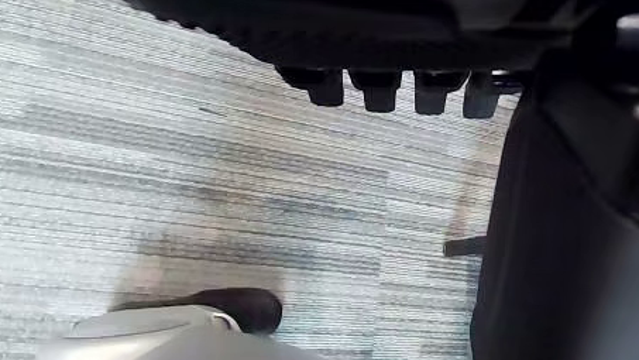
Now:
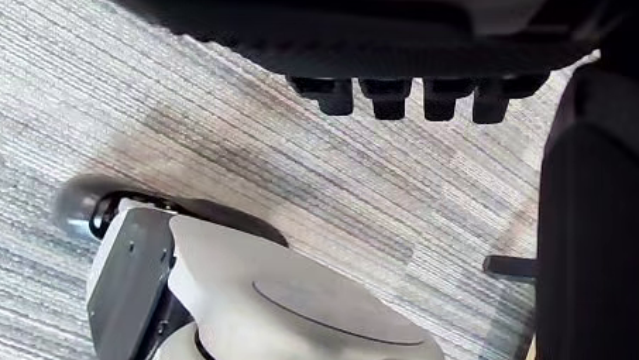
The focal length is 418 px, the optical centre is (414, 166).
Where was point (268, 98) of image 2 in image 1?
[222, 197]
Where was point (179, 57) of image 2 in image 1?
[146, 195]
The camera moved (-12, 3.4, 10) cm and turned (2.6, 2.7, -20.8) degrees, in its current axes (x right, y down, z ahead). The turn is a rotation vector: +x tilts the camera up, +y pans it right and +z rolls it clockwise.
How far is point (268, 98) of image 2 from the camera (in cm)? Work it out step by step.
In image 1: (222, 197)
Lens distortion: small
Without the rotation = (222, 197) rotated by (-2.6, -2.7, 20.8) degrees = (196, 141)
Shift in x = 196 - 268 = -72 px
Pixels from centre = 196 - 414 = -218 px
Depth = (focal length * move right - pixels from centre * move ahead) / shift = (418 * (-12) - (-218) * 10) / (-72) = (-5016 - (-2180)) / (-72) = -2836 / (-72) = 39.4 cm
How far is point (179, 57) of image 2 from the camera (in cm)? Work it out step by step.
In image 1: (146, 195)
Lens distortion: small
Without the rotation = (146, 195) rotated by (-2.6, -2.7, 20.8) degrees = (122, 111)
Shift in x = 122 - 179 = -57 px
Pixels from centre = 122 - 414 = -292 px
Depth = (focal length * move right - pixels from centre * move ahead) / shift = (418 * (-12) - (-292) * 10) / (-57) = (-5016 - (-2920)) / (-57) = -2096 / (-57) = 36.8 cm
